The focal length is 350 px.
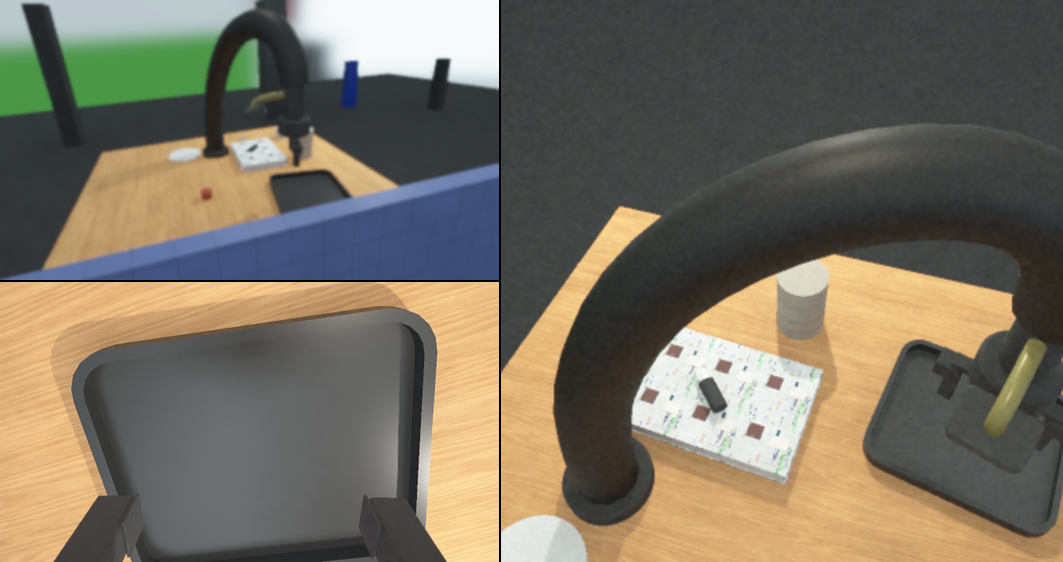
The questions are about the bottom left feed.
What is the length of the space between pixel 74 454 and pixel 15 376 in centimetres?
5.9

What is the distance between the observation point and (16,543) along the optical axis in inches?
10.21

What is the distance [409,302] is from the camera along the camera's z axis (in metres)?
0.192

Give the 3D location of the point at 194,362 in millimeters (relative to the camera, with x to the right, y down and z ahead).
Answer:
(-32, -34, 203)

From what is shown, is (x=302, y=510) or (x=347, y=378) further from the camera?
(x=302, y=510)

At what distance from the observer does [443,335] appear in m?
0.199

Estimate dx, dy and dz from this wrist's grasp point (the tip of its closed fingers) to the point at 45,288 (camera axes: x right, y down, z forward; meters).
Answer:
(-0.111, -0.102, 0.070)

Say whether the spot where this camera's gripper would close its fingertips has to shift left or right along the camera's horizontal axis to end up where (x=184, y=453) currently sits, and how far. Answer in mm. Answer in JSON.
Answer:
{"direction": "left", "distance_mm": 42}

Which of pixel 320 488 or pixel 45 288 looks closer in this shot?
pixel 45 288

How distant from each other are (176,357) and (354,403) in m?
0.109

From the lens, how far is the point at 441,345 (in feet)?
0.661

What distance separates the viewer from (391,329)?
195mm

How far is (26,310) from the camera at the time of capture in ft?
0.637

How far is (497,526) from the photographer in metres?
0.252

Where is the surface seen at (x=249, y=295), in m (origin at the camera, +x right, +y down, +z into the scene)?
(0.000, -0.069, 0.191)

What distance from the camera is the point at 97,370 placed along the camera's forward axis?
0.671ft

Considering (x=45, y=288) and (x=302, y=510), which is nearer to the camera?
(x=45, y=288)

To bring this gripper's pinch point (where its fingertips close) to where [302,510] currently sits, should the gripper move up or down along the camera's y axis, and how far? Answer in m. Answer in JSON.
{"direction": "down", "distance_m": 0.031}

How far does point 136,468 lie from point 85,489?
43mm

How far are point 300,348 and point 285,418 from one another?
1.71 inches

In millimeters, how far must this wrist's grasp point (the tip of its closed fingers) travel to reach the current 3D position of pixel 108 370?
133

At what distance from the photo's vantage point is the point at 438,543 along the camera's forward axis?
0.848ft

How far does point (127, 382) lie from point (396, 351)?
0.513 feet

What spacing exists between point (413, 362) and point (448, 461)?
0.076 metres

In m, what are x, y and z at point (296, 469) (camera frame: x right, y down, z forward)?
(0.031, 0.031, 0.231)
